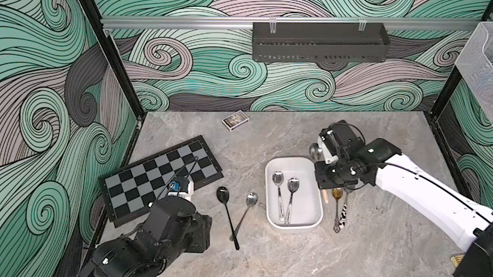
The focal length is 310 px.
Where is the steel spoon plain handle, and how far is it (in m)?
(252, 198), 0.973 m
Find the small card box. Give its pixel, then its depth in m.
(234, 120), 1.191 m
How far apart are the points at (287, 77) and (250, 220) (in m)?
0.537
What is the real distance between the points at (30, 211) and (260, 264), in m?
0.574
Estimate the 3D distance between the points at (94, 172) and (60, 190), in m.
0.165
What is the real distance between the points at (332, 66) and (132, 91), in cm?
76.0
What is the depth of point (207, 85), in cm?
120.0
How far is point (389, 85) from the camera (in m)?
1.183
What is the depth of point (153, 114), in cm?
123.5
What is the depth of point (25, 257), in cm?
70.3
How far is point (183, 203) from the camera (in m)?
0.528
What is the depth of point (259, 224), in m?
0.936
